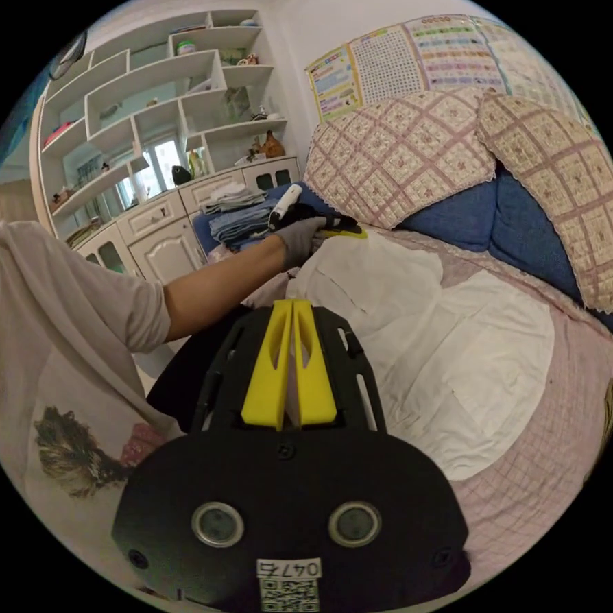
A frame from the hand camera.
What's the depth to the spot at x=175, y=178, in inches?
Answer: Maybe 42.8 in.
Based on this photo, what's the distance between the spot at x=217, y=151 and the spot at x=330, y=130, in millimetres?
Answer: I get 1218 mm.
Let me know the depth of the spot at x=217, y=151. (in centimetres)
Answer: Roughly 135.1 cm.
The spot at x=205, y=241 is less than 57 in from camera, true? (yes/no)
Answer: Yes.
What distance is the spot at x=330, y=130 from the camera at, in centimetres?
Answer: Estimated at 83.5 cm.
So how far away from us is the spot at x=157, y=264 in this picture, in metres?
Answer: 1.215 m, roughly.
